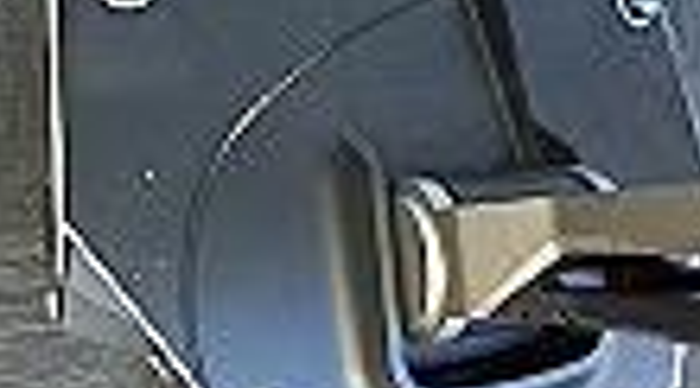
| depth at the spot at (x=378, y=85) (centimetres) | 53.4 |
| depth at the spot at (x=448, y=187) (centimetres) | 41.6 |
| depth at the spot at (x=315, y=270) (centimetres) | 44.0 |
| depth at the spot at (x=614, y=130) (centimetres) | 59.2 |
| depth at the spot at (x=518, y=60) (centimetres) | 56.6 |
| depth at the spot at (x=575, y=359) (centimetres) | 48.7 |
